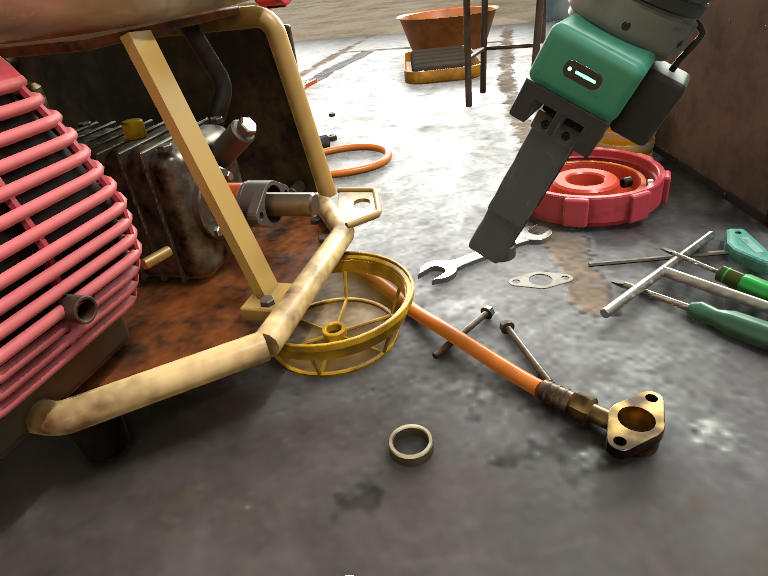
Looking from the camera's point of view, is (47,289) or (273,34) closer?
(47,289)

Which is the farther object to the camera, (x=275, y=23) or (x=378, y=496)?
(x=275, y=23)

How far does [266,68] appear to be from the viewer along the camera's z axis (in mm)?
540

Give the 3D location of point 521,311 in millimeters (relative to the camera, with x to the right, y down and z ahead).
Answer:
(124, 21, 489)

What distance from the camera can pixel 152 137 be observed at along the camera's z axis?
451 millimetres

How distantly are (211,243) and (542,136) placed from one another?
0.949 feet

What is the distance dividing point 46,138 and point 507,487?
13.38 inches

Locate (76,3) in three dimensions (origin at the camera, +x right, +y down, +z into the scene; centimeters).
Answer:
(-17.5, -16.2, 30.9)

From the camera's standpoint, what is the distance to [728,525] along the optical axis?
0.975 feet

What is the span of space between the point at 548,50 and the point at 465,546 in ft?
0.86

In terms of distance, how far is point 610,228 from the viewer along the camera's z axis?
60.7cm

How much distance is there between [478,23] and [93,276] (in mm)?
1656

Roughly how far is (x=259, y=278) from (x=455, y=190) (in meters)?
0.41

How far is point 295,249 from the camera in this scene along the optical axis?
51.3 cm

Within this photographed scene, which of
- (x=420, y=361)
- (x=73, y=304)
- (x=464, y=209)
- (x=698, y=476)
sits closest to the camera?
(x=73, y=304)

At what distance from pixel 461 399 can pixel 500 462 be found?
6.3 cm

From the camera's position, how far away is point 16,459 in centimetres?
39.7

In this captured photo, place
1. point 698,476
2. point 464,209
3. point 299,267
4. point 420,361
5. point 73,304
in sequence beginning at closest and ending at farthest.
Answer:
point 73,304, point 698,476, point 420,361, point 299,267, point 464,209

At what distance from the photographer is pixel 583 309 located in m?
0.48

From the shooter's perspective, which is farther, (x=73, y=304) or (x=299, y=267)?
(x=299, y=267)

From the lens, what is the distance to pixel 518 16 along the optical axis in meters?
2.42

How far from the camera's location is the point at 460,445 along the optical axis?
0.36 meters

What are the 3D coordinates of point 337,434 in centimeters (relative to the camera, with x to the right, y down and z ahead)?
(-3.3, 10.4, 38.5)
